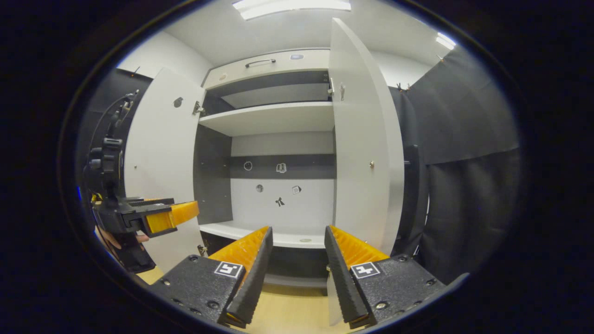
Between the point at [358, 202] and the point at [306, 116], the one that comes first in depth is the point at [358, 202].
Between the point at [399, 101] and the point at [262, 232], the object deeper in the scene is the point at [399, 101].
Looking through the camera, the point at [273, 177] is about 26.7 in away.
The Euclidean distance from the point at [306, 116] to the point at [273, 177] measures 14.1 in.
